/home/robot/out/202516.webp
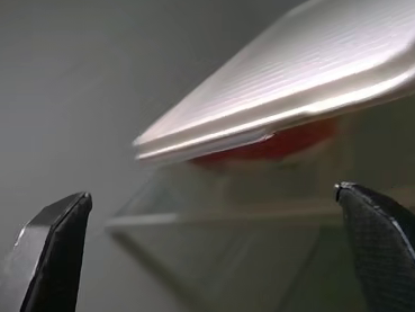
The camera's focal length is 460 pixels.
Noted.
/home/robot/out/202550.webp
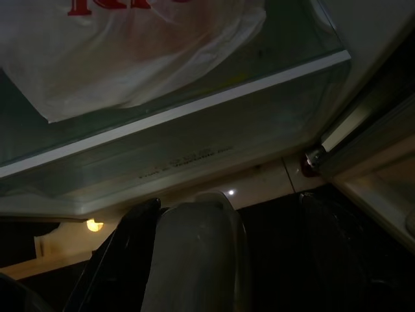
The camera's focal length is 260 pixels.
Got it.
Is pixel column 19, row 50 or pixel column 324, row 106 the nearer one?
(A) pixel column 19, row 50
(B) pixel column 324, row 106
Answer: A
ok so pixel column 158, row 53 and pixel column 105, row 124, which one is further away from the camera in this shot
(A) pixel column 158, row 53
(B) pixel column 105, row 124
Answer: B
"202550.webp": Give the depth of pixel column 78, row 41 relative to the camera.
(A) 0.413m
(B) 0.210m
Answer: B
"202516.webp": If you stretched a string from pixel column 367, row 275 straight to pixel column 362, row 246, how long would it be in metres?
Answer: 0.006m.
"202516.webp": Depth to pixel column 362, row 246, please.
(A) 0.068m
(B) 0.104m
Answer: B
